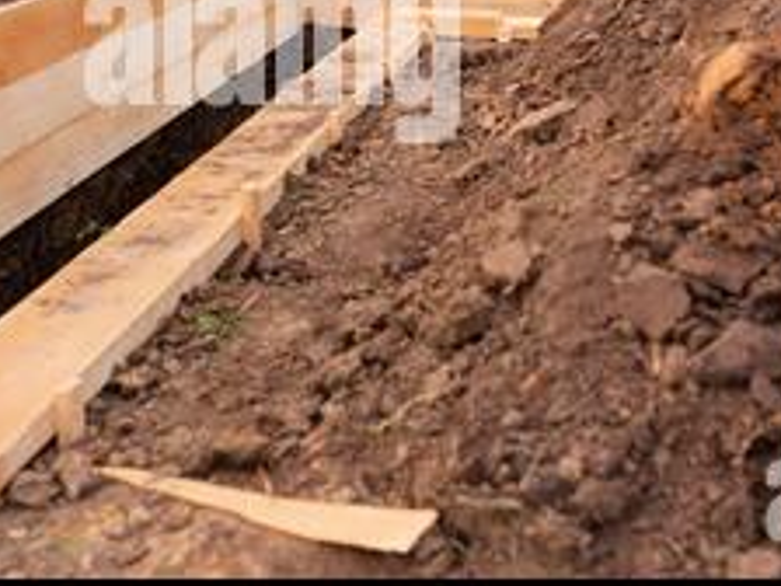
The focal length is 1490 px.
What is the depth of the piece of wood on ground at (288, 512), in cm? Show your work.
Edges: (99, 476), (436, 521)
Real size ≈ 39.6 cm
Size in pixels = √((436 - 99)² + (521 - 476)²) = 340 px
Distance = focal length · real size / size in pixels = 1490 · 39.6 / 340 = 173.5 cm
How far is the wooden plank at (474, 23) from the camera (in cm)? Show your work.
Edges: (419, 16), (542, 24)
Real size ≈ 37.4 cm
Size in pixels = √((542 - 419)² + (24 - 16)²) = 123 px
Distance = focal length · real size / size in pixels = 1490 · 37.4 / 123 = 453.1 cm
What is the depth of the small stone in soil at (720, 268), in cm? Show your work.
Edges: (671, 253), (755, 278)
Real size ≈ 11.6 cm
Size in pixels = √((755 - 671)² + (278 - 253)²) = 88 px
Distance = focal length · real size / size in pixels = 1490 · 11.6 / 88 = 196.4 cm
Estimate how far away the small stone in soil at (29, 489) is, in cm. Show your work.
Edges: (6, 489), (60, 489)
Real size ≈ 6.8 cm
Size in pixels = 60 - 6 = 54 px
Distance = focal length · real size / size in pixels = 1490 · 6.8 / 54 = 187.6 cm
